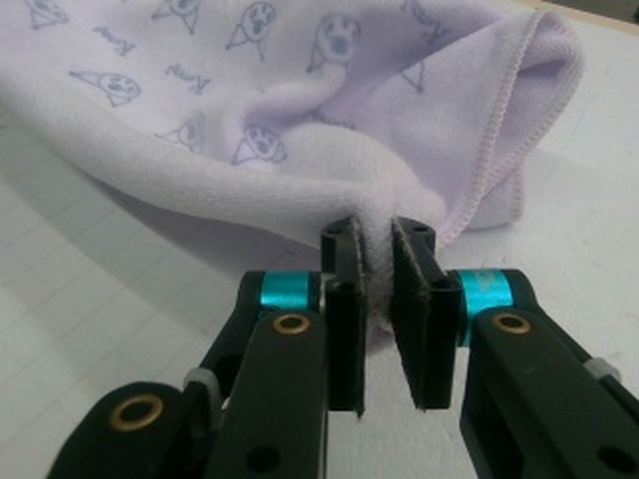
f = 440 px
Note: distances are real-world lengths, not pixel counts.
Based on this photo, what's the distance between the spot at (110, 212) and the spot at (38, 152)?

6.7 cm

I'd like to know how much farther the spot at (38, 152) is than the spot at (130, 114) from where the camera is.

5.3 cm

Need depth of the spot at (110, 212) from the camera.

20.1 cm

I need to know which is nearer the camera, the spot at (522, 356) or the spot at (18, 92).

the spot at (522, 356)

